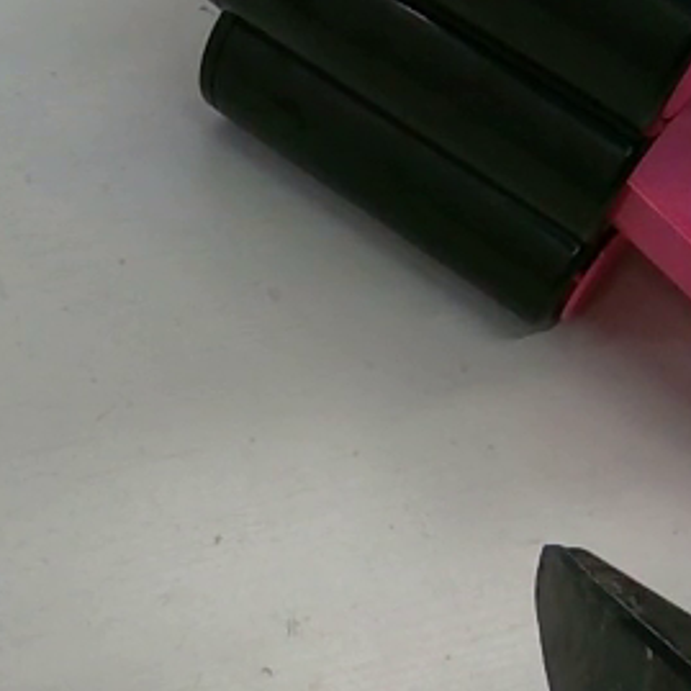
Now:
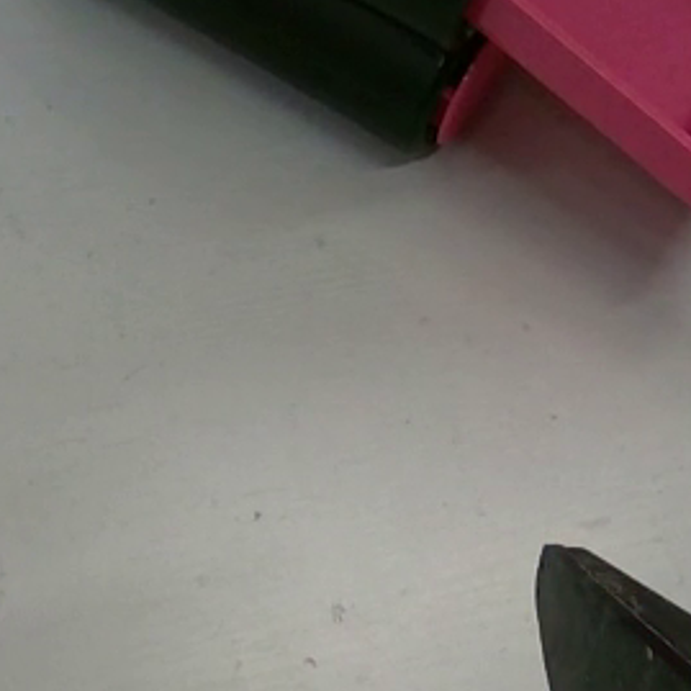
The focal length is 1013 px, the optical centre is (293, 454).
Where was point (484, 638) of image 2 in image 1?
[428, 646]
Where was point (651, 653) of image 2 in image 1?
on the gripper
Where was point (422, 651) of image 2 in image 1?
[371, 659]
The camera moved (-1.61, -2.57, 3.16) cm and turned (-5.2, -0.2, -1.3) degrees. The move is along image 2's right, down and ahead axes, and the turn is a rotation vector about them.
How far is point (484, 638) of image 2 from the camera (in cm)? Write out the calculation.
Match in image 1: (428, 646)
Lens distortion: small
Corrected for the turn = (428, 646) rotated by (5.2, 0.2, 1.3) degrees = (427, 555)
Disparity in y = 555 - 638 = -83 px
Pixels from centre = 555 - 454 = 101 px
Depth = (focal length * move down - pixels from centre * move ahead) / disparity = (1013 * (-2.57) - 101 * 3.16) / (-83) = (-2603.41 - 319.16) / (-83) = -2922.57 / (-83) = 35.2 cm
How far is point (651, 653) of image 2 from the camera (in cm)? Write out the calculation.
Match in image 1: it moves with the camera, so can't triangulate
Estimated depth: about 10.0 cm
